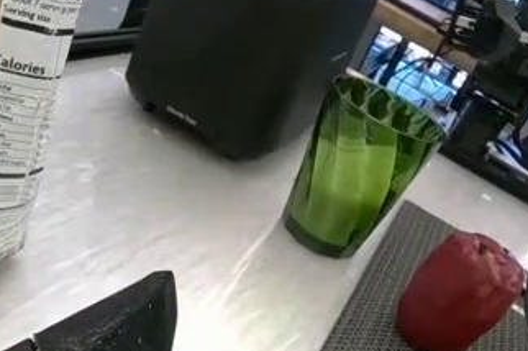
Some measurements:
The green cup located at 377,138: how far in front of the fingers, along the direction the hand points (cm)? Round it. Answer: 25 centimeters
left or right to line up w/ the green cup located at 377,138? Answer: Right
